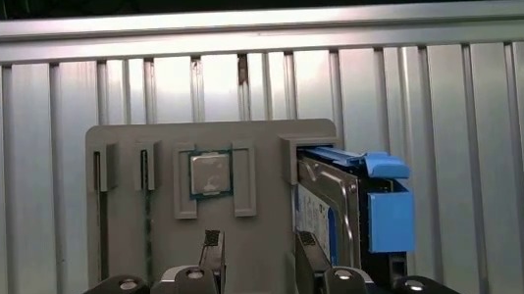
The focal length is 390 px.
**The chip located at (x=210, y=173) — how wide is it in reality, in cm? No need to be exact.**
3 centimetres

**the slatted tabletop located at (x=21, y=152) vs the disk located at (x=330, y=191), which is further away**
The slatted tabletop

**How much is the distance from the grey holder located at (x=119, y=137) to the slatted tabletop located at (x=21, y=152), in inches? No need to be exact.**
3 inches

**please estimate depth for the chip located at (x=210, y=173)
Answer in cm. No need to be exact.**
31 centimetres

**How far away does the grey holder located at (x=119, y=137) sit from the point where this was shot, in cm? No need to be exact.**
32 centimetres

